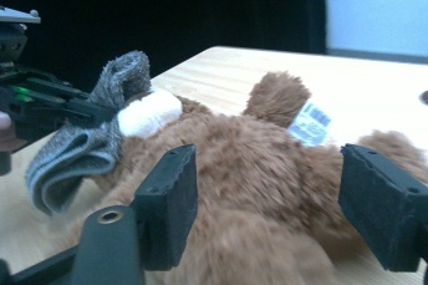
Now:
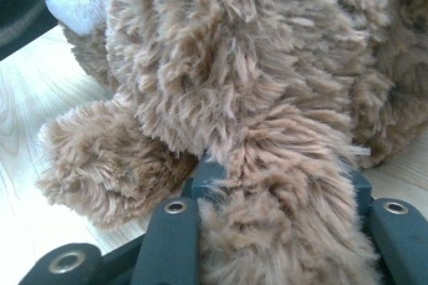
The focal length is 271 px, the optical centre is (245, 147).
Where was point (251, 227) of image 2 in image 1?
out of view
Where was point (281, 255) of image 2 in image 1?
out of view
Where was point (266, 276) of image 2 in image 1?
out of view
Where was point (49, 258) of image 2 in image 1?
on the gripper
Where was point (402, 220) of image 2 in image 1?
on the gripper
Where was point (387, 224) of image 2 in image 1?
on the gripper
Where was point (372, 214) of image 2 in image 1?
on the gripper
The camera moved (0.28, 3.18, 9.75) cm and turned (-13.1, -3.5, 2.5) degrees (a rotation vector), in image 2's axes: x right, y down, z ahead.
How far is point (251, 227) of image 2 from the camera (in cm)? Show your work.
Match in image 1: out of view, so can't triangulate
Estimated depth ≈ 6.6 cm
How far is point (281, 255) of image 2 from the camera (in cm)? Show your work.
Match in image 1: out of view, so can't triangulate
Estimated depth ≈ 6.2 cm
